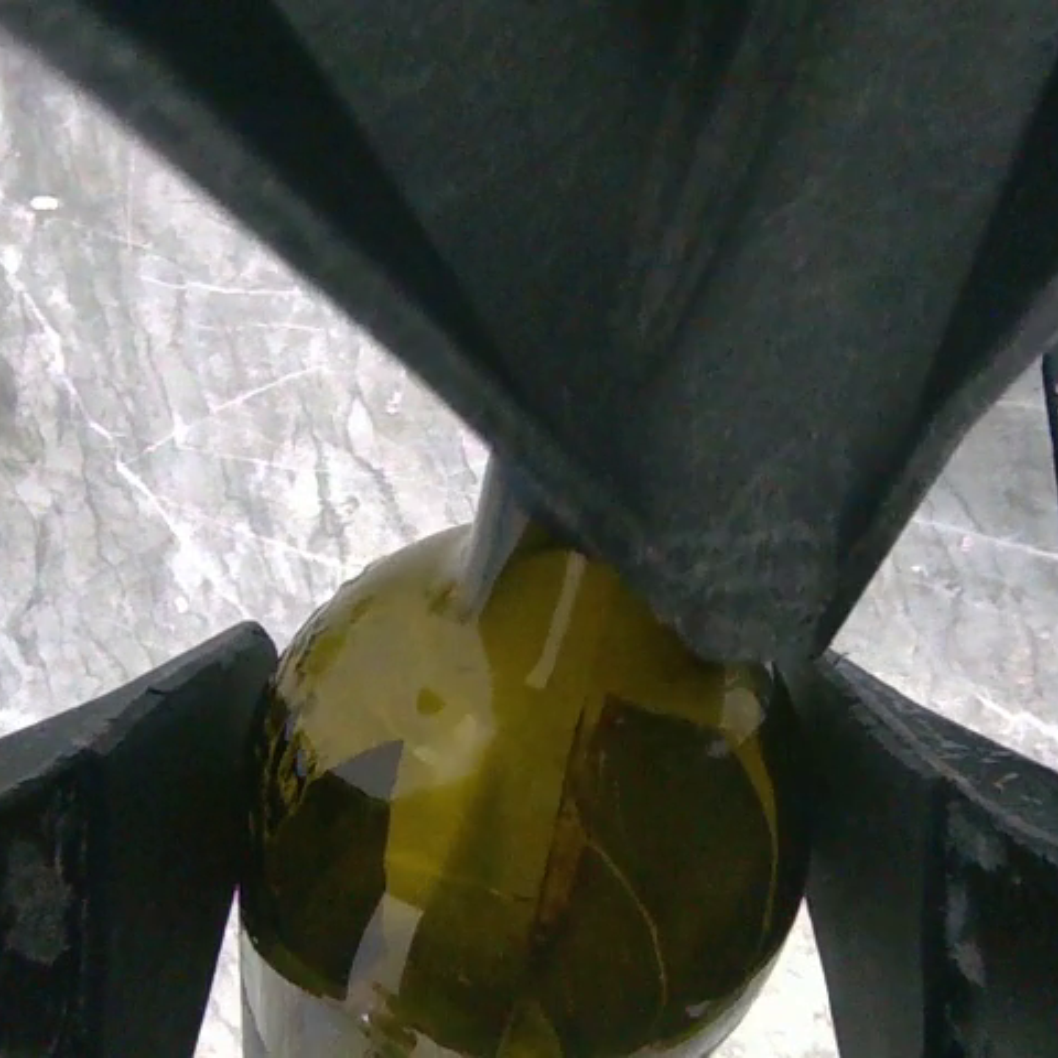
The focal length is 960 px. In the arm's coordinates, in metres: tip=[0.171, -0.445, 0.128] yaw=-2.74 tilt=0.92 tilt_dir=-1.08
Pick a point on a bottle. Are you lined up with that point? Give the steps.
Bottle: at (523, 876)
Going straight down, the gripper lands at: (525, 646)
Error right in the image ≈ 0.010 m
Error up in the image ≈ -0.016 m
Image right, in the arm's axes = (cos(yaw), sin(yaw)) = (cos(-2.74), sin(-2.74)) = (-0.920, -0.391)
Image up, in the arm's axes = (-sin(yaw), cos(yaw)) = (0.391, -0.920)
Move = error right · image right + error up · image up = 0.010 · (-0.920, -0.391) + (-0.016) · (0.391, -0.920) = (-0.015, 0.011) m
Goal = tip + move = (0.171, -0.445) + (-0.015, 0.011) = (0.156, -0.434) m
Length of the move = √((-0.015)² + 0.011²) = 0.019 m
Lined up (within 0.02 m)? 0.019 < 0.02, so yes
